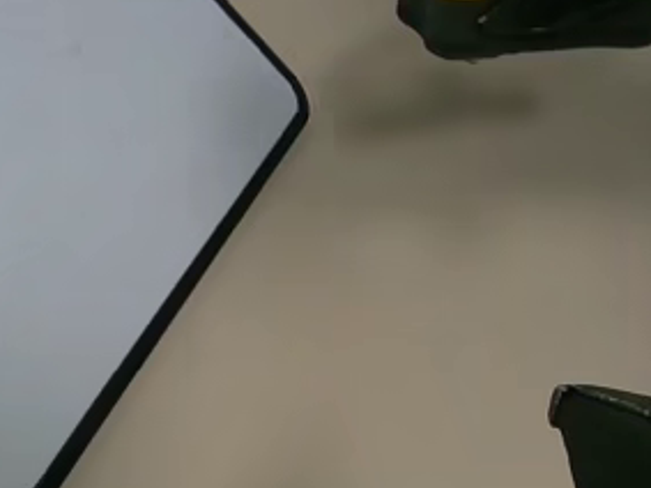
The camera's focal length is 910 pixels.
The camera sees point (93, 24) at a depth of 0.234 meters.
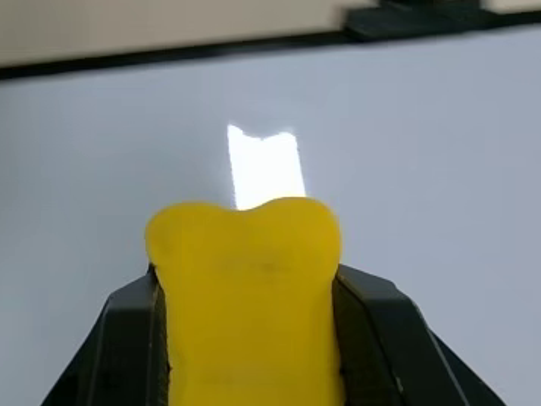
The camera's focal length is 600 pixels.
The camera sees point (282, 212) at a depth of 0.099 meters.
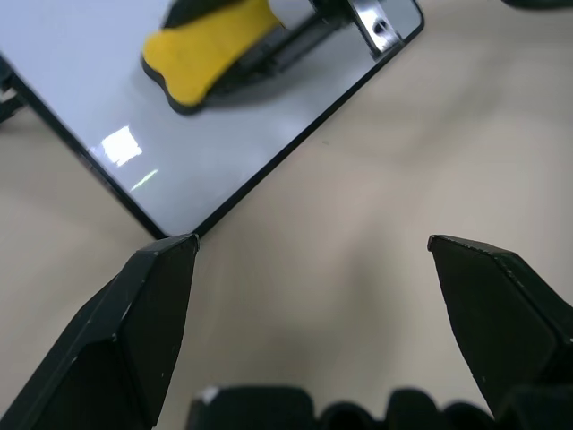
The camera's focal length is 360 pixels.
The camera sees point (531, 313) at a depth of 0.064 meters.
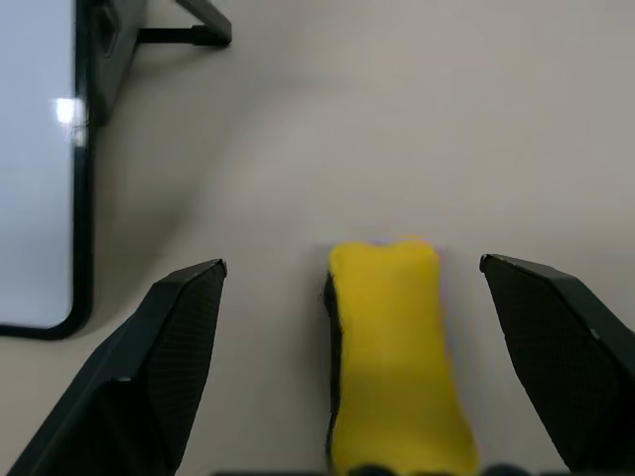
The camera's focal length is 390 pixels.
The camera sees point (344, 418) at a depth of 0.104 meters.
